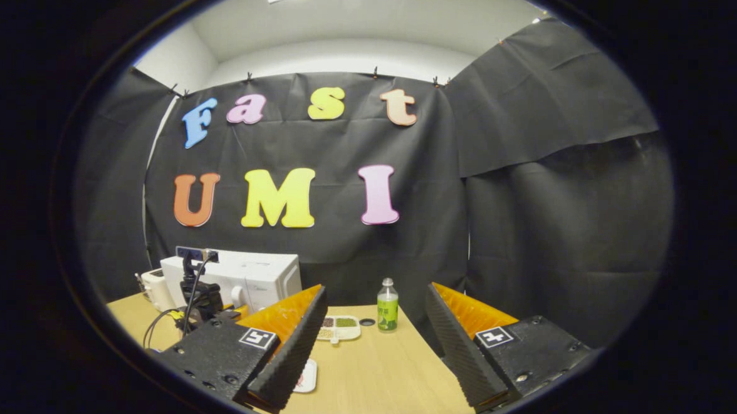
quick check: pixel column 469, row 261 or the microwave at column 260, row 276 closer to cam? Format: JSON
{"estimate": "microwave at column 260, row 276"}
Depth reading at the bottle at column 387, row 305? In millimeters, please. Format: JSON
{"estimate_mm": 546}
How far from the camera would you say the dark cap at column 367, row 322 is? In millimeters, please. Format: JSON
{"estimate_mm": 625}
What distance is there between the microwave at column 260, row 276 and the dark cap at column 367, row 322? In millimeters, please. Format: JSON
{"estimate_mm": 431}
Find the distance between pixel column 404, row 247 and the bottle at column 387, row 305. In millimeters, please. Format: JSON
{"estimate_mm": 424}
